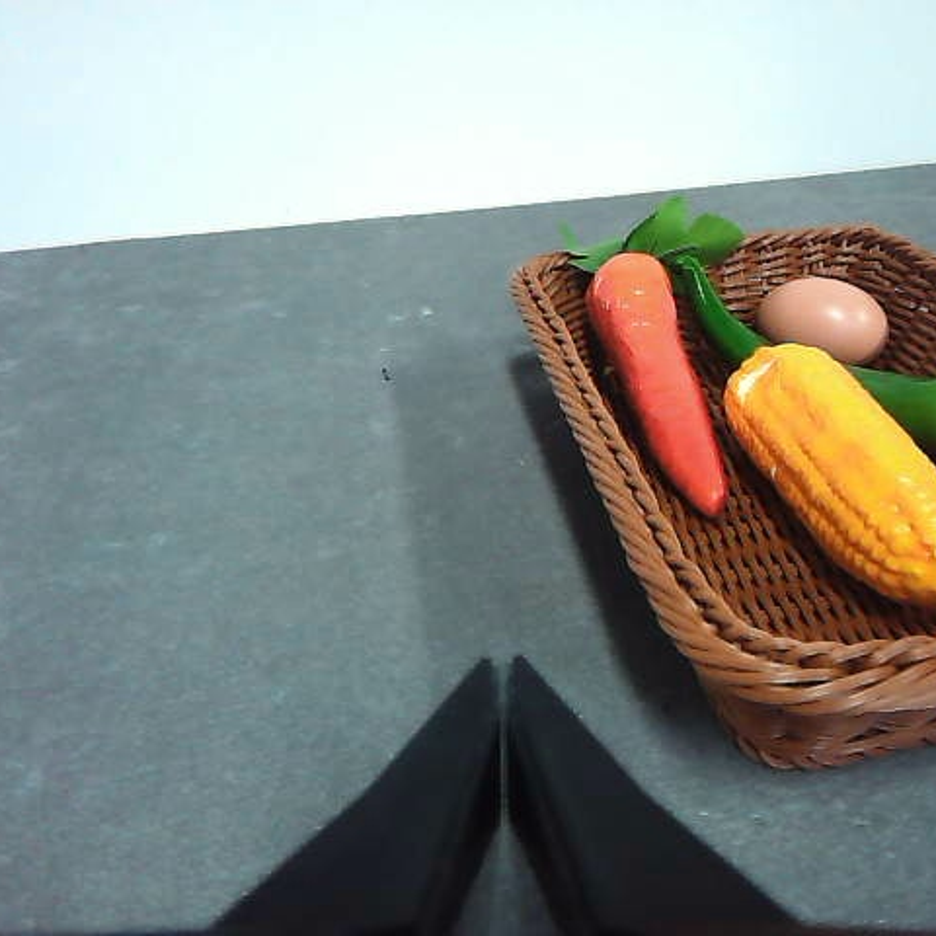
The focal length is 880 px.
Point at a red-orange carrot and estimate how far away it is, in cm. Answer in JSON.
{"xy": [663, 371], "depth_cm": 36.2}
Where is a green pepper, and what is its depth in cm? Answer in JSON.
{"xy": [919, 406], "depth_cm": 34.4}
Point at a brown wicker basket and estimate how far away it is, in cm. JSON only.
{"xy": [648, 525], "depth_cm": 24.8}
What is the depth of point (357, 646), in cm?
30.2
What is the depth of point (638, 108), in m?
0.704
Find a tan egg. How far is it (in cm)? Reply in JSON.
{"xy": [823, 318], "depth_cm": 40.4}
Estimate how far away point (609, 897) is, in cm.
6.9
